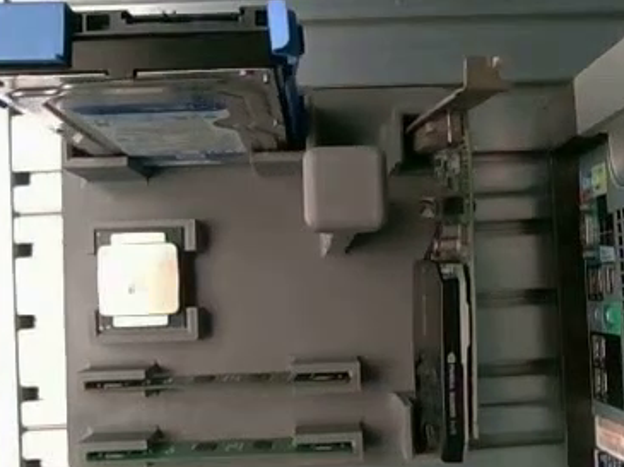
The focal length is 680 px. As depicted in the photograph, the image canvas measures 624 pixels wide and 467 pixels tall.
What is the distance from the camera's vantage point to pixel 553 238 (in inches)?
14.80

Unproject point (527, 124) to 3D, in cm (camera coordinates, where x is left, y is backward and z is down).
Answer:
(-12.5, -38.7, -6.3)

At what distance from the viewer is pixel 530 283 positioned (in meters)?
0.377

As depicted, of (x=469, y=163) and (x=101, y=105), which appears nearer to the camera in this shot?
(x=101, y=105)

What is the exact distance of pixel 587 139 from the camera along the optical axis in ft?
1.085

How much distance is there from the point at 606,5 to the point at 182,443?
34.8cm

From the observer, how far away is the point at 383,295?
0.366m

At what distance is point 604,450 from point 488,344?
0.081 meters

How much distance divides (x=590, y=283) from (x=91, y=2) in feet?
1.047

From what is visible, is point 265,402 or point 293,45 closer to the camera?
point 293,45

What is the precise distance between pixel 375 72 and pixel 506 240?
0.122 metres

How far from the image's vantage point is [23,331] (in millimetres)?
376

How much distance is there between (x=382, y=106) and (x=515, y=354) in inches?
6.24

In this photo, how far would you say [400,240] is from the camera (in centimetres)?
36.9

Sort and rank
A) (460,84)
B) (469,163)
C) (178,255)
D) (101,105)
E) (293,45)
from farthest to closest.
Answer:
1. (460,84)
2. (178,255)
3. (469,163)
4. (101,105)
5. (293,45)

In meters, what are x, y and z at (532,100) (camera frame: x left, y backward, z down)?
(-0.128, -0.389, -0.077)

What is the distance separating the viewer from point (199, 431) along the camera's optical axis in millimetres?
363

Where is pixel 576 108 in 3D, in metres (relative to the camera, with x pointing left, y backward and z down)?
(-0.130, -0.327, -0.061)

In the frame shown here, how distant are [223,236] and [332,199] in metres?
0.148

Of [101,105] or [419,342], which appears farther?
[419,342]

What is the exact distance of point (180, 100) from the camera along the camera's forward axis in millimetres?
255

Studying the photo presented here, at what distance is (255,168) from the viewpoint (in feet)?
1.158

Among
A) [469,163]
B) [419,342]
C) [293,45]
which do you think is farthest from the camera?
[419,342]
